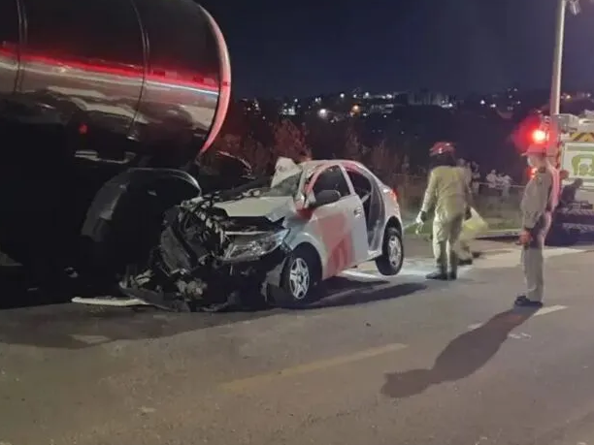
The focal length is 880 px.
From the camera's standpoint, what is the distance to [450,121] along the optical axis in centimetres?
6554

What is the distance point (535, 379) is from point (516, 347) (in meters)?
1.13

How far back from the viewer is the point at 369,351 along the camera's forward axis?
763 cm

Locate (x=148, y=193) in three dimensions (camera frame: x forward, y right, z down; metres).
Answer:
(10.28, -1.70, -0.34)

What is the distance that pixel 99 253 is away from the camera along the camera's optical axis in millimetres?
9962

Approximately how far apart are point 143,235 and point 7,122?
2147 millimetres

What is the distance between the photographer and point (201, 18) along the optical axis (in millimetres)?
10733

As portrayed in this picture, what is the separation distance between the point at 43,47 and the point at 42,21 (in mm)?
240

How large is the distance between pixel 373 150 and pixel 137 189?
17881mm

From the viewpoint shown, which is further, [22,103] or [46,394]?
[22,103]

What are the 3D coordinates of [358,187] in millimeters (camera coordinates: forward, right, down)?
(11444, 799, -453)

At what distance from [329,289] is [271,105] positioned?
83.5 feet

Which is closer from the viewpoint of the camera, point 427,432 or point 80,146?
point 427,432

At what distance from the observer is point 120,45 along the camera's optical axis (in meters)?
9.48

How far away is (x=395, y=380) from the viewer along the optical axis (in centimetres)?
668

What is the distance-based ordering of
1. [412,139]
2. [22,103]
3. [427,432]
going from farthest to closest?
[412,139], [22,103], [427,432]

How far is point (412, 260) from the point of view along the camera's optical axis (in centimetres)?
1433

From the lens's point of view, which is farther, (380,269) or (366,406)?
(380,269)

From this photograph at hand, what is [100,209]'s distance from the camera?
9.91m

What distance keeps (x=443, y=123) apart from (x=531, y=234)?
55.9 metres

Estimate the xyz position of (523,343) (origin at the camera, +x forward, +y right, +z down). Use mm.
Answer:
(8179, 2116, 1134)

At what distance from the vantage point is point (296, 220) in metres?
9.53

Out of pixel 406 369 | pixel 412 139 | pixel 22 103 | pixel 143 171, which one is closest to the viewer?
pixel 406 369
